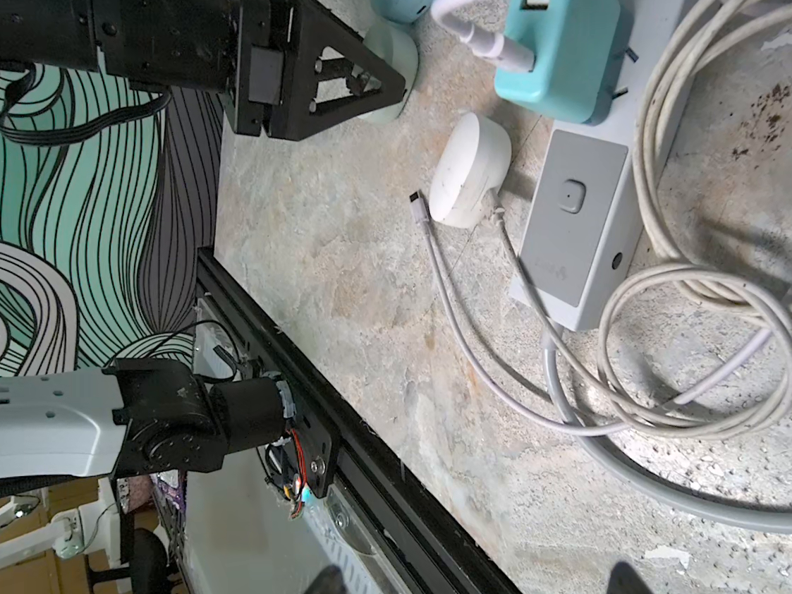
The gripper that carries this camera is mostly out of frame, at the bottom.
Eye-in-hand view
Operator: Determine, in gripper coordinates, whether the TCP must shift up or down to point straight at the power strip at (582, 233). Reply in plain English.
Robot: For pointing at the power strip at (582, 233), the required vertical shift in the gripper frame is up.
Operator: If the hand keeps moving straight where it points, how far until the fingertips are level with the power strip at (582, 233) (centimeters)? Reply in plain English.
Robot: The axial distance from the jaws to the power strip at (582, 233) is 13.8 cm.
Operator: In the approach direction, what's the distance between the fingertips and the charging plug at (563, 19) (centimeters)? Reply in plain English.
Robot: Ignoring sideways offset, the charging plug at (563, 19) is ahead of the fingertips along the gripper's axis by 12.2 cm.
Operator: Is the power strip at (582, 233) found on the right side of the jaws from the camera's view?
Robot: Yes.
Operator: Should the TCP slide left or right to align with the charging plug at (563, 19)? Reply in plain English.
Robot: Relative to my fingers, the charging plug at (563, 19) is on my right.
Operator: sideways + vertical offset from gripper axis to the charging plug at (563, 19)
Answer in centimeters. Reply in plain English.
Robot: Aligning the claw with the charging plug at (563, 19) in the gripper's frame takes 3.1 cm to the right and 10.1 cm up.
